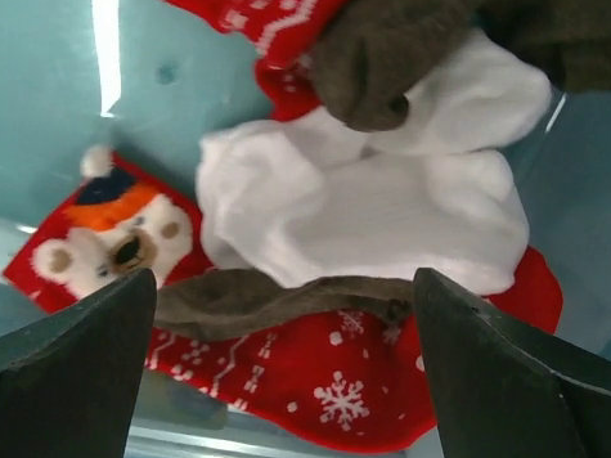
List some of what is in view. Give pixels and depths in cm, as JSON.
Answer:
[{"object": "white sock", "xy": [373, 205], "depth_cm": 19.2}, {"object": "brown sock", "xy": [489, 17], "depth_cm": 16.1}]

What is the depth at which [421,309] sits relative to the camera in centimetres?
14.0

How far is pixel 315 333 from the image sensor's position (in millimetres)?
225

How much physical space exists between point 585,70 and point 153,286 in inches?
6.01

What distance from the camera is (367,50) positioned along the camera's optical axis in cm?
13.2

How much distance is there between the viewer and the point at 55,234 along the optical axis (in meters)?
0.197

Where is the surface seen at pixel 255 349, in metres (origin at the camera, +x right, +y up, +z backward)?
(-0.022, -0.053, -0.225)

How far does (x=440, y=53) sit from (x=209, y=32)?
92mm

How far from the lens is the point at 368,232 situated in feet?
0.604

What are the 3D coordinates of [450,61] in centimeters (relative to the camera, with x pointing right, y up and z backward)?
(4.5, 5.2, -15.4)

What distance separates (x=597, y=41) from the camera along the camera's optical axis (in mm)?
151

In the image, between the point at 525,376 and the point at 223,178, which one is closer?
the point at 525,376

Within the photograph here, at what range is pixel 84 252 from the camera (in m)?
0.204

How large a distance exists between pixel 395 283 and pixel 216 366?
0.275 feet

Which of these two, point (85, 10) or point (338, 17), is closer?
point (338, 17)

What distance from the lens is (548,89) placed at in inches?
6.48

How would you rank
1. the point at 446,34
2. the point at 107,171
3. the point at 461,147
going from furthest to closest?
1. the point at 107,171
2. the point at 461,147
3. the point at 446,34

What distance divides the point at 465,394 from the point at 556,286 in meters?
0.101
